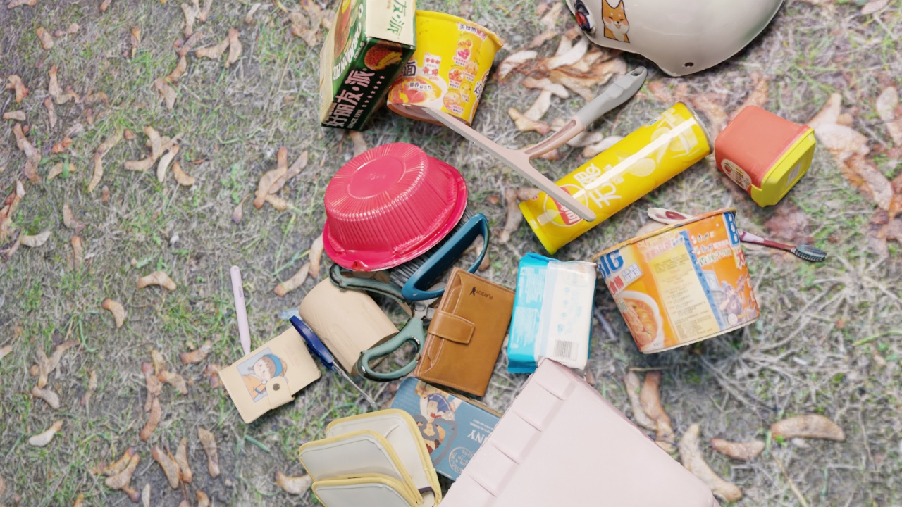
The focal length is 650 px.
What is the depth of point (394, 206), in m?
0.749
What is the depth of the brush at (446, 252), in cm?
77.4
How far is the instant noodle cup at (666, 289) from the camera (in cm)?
65.9
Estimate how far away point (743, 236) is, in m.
0.699
